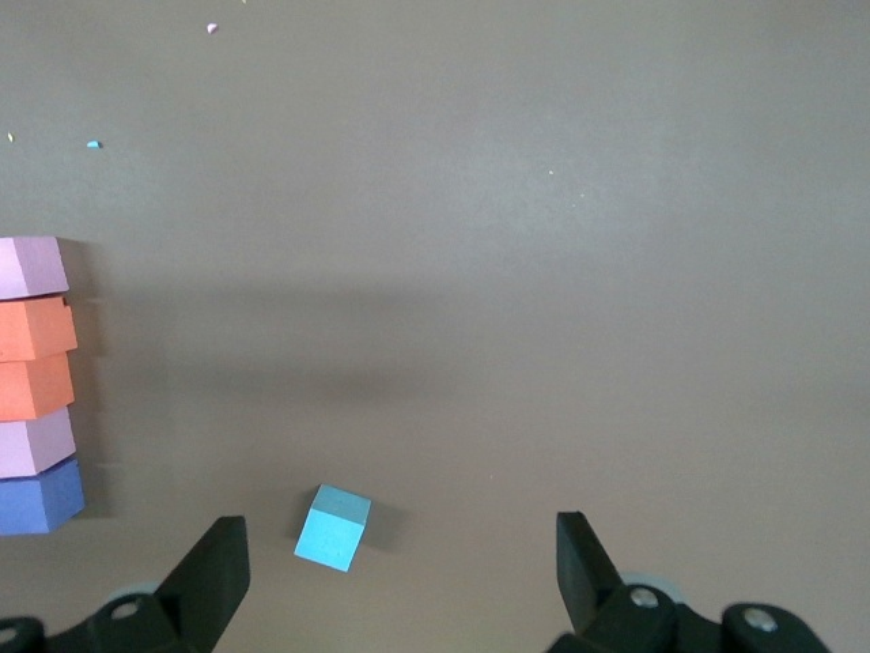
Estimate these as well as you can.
To reach the orange block at column 37, row 329 in this image, which way should the light-blue cube at column 336, row 520 go vertically?
Answer:
up
The light-blue cube at column 336, row 520 is where the pink block at column 34, row 445 has to end up. Which way does it move, left or right?
Answer:
right
Keeping the light-blue cube at column 336, row 520 where it is, which way must the orange block at column 37, row 329 be moved to reach it, right or left?
Answer:
right
In this photo, would you say the orange block at column 37, row 329 is down or up from the pink block at column 34, row 445?
Answer:
up
From this view, does the light-blue cube at column 336, row 520 appear wider than 0.1 m? Write 1 for yes and 0 for no.
Answer:
0
